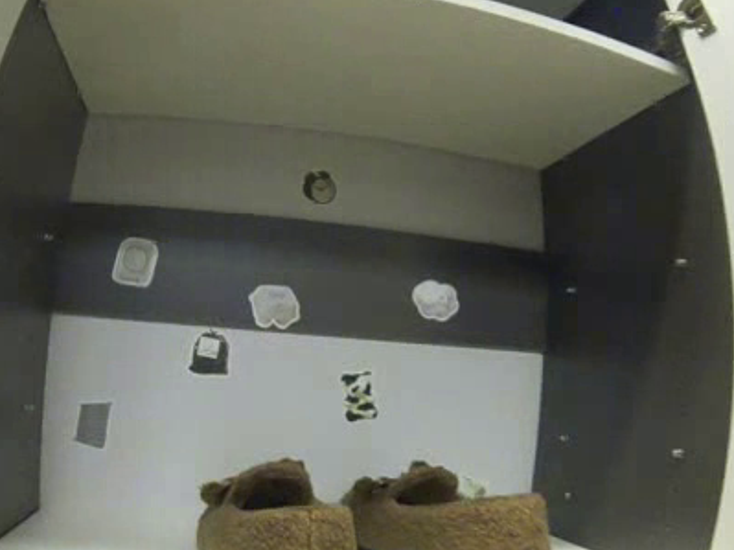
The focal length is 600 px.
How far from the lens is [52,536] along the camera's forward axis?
0.36m

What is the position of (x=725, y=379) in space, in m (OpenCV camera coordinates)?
(0.247, 0.069, 0.342)

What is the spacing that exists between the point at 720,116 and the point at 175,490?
56.9cm

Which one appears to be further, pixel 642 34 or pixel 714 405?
pixel 642 34

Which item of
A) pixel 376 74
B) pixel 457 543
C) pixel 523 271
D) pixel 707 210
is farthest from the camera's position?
pixel 523 271

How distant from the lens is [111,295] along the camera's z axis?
1.600 feet

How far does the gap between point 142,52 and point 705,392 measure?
510 mm

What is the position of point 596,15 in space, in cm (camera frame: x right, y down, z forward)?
(24.1, -30.7, 51.9)

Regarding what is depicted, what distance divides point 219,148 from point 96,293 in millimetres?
195

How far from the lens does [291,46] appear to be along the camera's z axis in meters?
0.43

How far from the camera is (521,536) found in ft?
0.94

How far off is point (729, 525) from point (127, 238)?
0.54 meters

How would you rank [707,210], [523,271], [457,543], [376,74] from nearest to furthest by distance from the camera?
1. [457,543]
2. [707,210]
3. [376,74]
4. [523,271]

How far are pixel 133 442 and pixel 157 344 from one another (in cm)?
10.2

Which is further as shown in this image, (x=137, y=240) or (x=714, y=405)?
(x=137, y=240)

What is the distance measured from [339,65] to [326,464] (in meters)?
0.40

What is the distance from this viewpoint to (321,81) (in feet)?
1.58

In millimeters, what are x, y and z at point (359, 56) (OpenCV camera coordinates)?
(-1, -198, 439)

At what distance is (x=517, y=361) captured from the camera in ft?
1.90

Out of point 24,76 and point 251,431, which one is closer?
point 24,76

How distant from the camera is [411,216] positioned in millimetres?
578

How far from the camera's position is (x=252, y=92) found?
0.50 metres

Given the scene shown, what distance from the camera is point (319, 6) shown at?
14.84 inches
